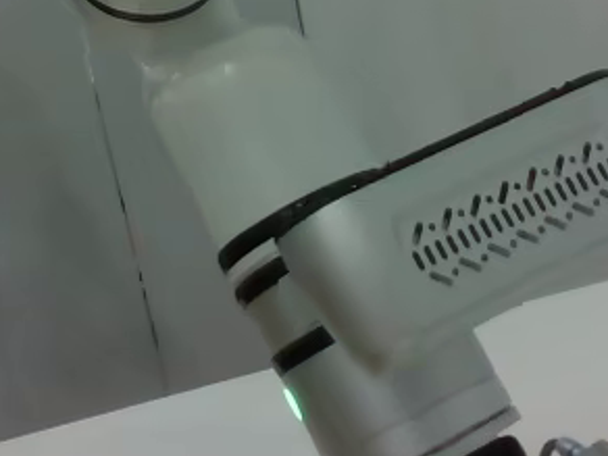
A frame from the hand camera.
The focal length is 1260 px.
depth of the spot at <242, 380>
a. 0.43 m b. 2.59 m c. 0.78 m d. 1.42 m
c
Depth reading at the spot at <178, 211>?
a. 3.51 m b. 6.23 m c. 1.97 m
c
What is the distance between the spot at <92, 65> and the spot at <178, 211>, measured point to point?
a. 0.27 m b. 0.52 m
a
